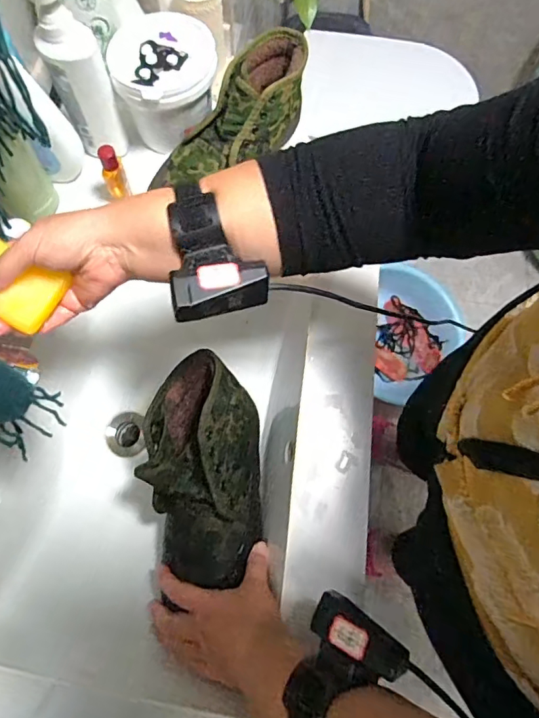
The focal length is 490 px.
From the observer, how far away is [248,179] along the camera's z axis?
0.335 m

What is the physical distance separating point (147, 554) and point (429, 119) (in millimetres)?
538

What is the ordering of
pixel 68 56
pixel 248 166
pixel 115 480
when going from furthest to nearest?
pixel 115 480, pixel 68 56, pixel 248 166

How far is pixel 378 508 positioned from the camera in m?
1.291

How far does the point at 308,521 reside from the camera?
1.695 ft

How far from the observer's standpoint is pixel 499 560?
343mm

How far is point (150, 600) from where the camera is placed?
55.5cm

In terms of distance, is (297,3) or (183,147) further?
(297,3)

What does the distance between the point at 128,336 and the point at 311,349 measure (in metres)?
0.282

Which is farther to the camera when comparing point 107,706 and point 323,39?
point 323,39

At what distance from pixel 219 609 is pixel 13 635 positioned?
8.18 inches

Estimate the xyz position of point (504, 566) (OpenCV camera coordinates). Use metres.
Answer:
(0.144, 0.126, 0.338)

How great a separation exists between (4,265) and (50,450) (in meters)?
0.342

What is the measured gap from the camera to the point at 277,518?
58.1cm

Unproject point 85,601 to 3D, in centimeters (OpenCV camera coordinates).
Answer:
(-20.0, 25.5, 54.3)

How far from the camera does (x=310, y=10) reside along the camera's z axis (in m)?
0.673

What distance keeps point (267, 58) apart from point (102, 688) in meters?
0.680

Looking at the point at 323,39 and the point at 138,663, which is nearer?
the point at 138,663

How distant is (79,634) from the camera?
1.692 feet

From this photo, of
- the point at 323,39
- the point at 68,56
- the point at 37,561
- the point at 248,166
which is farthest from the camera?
the point at 323,39

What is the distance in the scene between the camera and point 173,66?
52.1 cm

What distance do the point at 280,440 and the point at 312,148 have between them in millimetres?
376

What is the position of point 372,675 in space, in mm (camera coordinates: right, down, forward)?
(71, 226, 398)
